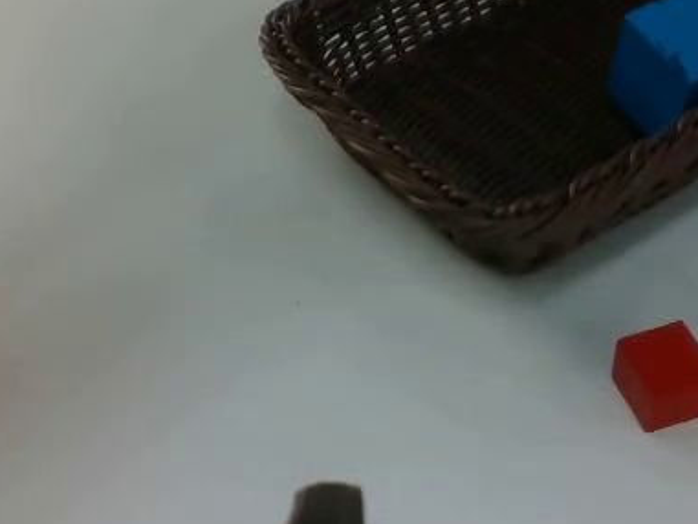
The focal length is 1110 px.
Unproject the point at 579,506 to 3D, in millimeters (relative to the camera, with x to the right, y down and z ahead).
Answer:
(89, 94, 433)

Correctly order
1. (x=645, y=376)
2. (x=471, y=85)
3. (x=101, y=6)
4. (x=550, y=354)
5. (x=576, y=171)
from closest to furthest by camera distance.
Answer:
(x=645, y=376) < (x=550, y=354) < (x=576, y=171) < (x=471, y=85) < (x=101, y=6)

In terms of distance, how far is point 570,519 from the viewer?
0.429 meters

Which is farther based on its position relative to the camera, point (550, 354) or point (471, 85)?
point (471, 85)

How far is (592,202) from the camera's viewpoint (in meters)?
0.454

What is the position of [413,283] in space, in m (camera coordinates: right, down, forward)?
(0.029, 0.010, 0.510)

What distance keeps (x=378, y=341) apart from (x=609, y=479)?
0.113 meters

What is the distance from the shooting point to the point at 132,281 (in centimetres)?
51.6

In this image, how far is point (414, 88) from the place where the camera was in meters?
0.578

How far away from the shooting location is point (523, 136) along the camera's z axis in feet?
1.814

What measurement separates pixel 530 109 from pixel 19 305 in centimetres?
26.7

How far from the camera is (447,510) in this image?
433 millimetres

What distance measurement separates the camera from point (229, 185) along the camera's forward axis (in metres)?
0.556

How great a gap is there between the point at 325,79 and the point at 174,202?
4.11 inches

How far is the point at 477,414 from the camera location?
18.18 inches

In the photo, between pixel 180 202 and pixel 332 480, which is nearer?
pixel 332 480

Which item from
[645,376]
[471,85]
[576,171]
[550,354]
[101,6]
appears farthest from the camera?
[101,6]

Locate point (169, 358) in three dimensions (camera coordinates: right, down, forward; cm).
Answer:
(-7.8, 4.2, 48.7)

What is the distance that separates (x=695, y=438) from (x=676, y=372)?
31 mm

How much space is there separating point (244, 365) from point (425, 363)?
78mm

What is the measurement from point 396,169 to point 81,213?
17.1cm

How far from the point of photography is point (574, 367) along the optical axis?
1.561ft

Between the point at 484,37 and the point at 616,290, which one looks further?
the point at 484,37
